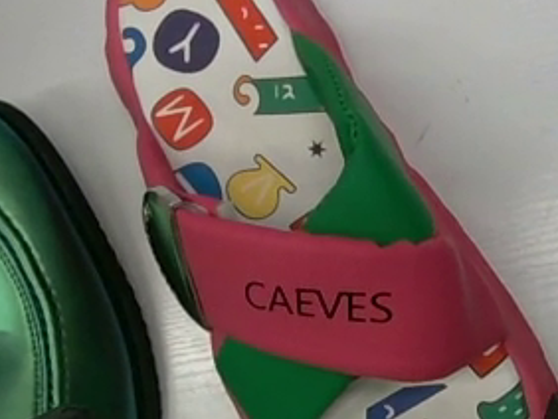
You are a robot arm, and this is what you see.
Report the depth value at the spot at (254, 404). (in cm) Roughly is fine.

27cm

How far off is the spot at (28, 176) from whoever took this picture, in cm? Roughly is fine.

32cm

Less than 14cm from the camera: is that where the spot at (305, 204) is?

No

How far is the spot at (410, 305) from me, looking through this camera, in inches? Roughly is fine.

9in

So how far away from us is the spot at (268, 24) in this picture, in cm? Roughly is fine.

30cm

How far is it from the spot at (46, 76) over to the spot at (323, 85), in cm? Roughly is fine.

16cm

